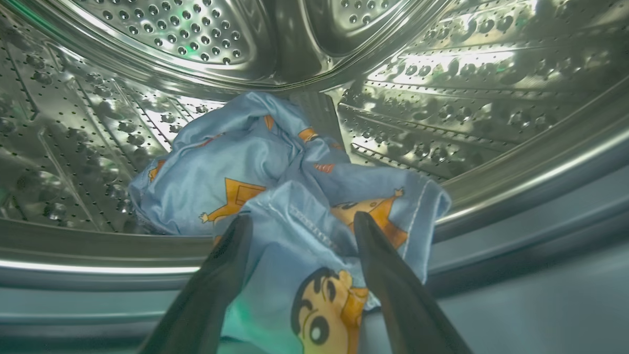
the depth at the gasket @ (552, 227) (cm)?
9.1 cm.
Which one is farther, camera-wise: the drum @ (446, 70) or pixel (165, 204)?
The drum @ (446, 70).
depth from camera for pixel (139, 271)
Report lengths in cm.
11.8 cm.
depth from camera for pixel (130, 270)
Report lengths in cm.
11.6 cm.
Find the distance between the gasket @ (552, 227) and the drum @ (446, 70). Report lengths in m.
0.214 m.
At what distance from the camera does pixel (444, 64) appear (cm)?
26.2 cm.
